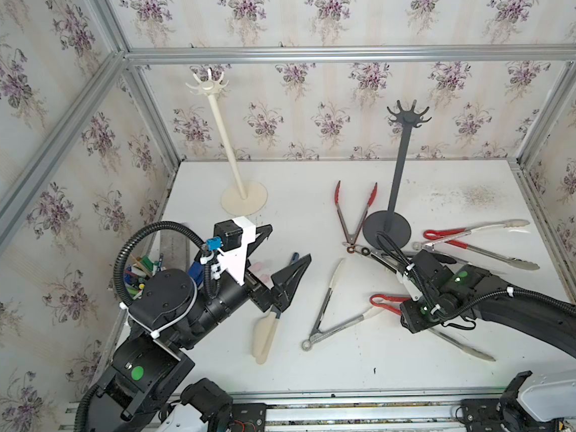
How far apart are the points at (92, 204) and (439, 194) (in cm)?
94.5
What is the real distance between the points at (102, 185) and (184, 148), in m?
0.348
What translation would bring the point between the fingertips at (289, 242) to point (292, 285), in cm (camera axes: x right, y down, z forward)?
0.9, 6.0, -4.1
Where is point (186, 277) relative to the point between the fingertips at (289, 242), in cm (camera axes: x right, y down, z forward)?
-10.3, 2.3, -14.9
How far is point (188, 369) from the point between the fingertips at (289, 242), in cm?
22.2
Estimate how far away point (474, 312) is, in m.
0.594
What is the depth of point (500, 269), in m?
0.981
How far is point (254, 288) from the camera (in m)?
0.501
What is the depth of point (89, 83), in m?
0.841
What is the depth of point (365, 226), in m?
1.059
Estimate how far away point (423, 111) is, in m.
0.763
